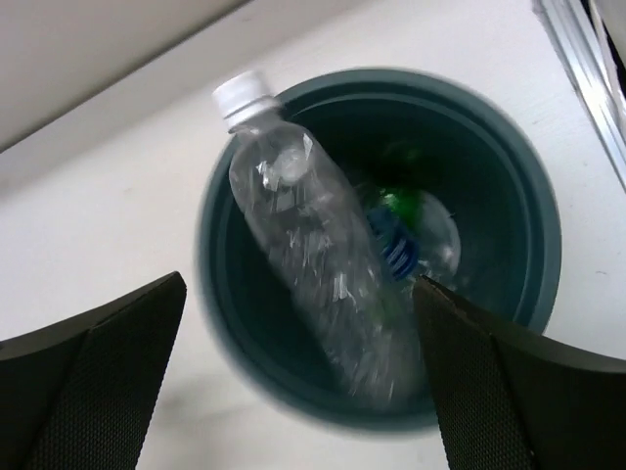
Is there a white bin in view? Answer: No.
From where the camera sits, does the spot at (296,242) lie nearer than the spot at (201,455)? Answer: Yes.
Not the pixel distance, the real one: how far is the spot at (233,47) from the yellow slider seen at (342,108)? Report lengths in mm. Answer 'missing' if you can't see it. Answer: missing
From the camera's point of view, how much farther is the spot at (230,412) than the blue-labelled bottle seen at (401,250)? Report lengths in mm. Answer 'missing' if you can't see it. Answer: 205
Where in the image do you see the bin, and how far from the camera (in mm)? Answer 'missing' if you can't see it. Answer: (533,196), 211 mm
